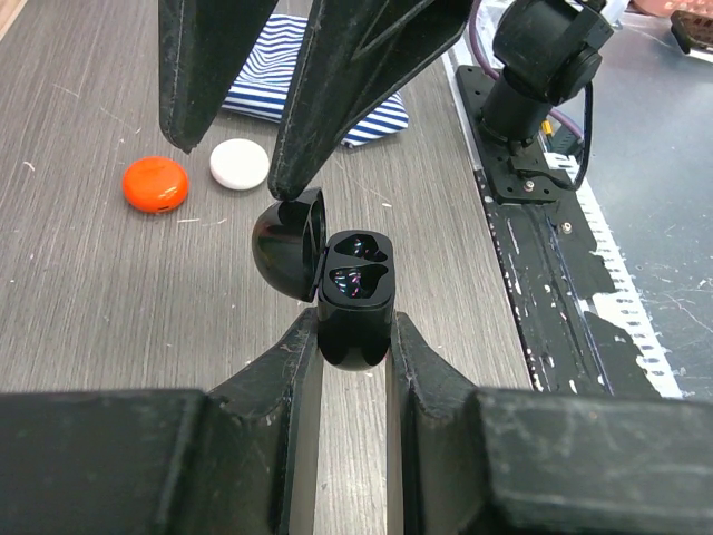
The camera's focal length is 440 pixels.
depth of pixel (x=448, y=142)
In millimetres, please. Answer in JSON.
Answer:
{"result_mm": 455}
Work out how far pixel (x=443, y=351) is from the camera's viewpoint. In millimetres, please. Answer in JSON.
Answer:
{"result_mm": 336}
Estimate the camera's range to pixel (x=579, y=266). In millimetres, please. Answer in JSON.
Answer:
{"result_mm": 400}
